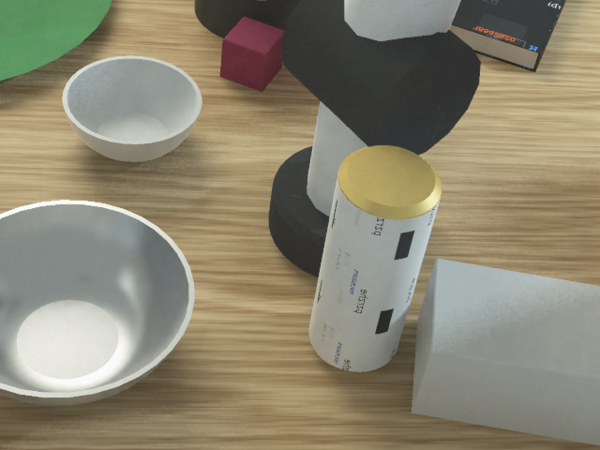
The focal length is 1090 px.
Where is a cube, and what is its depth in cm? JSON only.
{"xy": [251, 53], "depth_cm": 77.6}
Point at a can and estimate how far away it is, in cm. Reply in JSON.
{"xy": [372, 256], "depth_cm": 55.4}
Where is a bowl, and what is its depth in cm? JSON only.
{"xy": [86, 301], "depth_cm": 63.8}
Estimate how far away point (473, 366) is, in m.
0.576
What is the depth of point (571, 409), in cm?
59.2
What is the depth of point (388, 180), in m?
0.547
